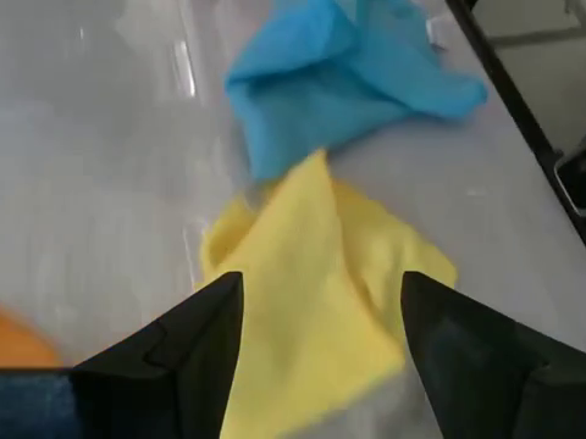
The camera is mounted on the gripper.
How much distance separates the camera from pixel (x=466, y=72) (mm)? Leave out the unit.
357

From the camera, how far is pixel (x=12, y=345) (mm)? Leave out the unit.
213

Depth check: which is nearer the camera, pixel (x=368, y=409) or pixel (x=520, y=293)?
pixel (x=368, y=409)

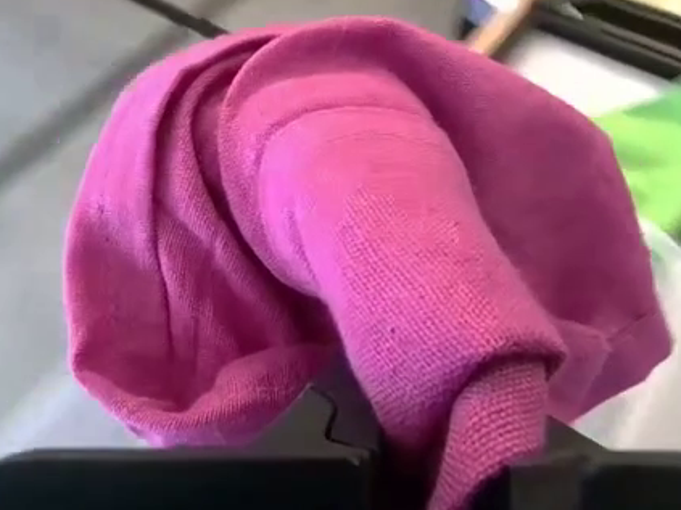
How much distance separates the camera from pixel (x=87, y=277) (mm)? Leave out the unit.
128

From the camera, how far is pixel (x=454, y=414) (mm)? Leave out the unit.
67

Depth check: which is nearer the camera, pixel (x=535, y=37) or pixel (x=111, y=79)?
pixel (x=535, y=37)

